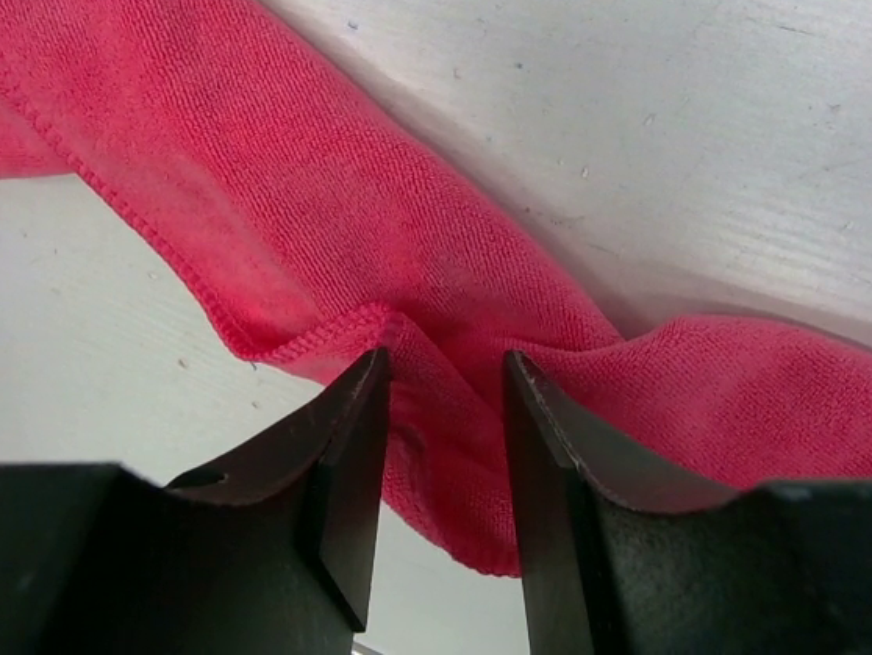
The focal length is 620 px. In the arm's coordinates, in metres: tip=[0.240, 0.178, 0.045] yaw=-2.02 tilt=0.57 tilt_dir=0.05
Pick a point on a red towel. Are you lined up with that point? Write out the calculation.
Red towel: at (102, 57)
Going straight down, the gripper lands at: (463, 334)
Offset right in the picture: about -0.089 m
Offset up in the picture: about 0.070 m
Picture right, in the arm's axes = (cos(yaw), sin(yaw)) = (cos(-2.02), sin(-2.02)) = (-0.434, -0.901)
Picture up, in the arm's axes = (-sin(yaw), cos(yaw)) = (0.901, -0.434)
Move = offset right * picture right + offset up * picture up = -0.089 * (-0.434, -0.901) + 0.070 * (0.901, -0.434) = (0.102, 0.050) m
New position = tip + move = (0.240, 0.178) + (0.102, 0.050) = (0.342, 0.228) m
Length of the move = sqrt(0.102^2 + 0.050^2) = 0.114 m
Lined up (within 0.02 m)? 0.114 >= 0.02, so no
